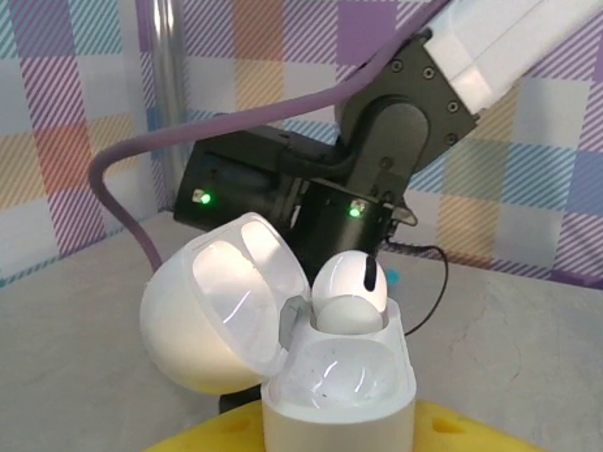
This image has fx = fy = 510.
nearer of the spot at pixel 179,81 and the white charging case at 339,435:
the white charging case at 339,435
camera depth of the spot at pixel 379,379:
6.9 cm
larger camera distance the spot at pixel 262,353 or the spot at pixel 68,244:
the spot at pixel 68,244
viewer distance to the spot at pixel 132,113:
84.6 cm
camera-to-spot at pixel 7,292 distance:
62.3 cm
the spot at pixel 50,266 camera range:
69.0 cm
